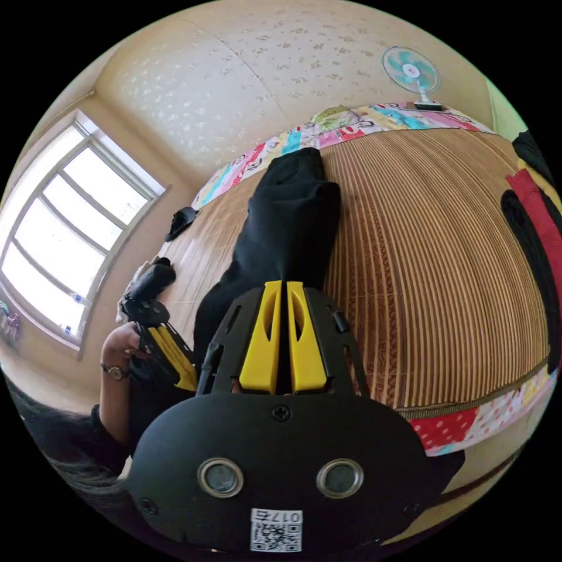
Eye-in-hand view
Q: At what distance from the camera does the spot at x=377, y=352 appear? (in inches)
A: The camera is 6.2 in from the spot at x=377, y=352.
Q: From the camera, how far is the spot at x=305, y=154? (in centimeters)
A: I'd say 44.1 cm.
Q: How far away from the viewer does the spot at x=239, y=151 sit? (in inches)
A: About 45.7 in from the camera.
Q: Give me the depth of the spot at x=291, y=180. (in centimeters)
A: Estimated at 39.9 cm.
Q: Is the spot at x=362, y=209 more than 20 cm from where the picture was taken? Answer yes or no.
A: yes
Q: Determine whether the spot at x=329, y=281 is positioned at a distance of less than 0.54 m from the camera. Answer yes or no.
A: yes
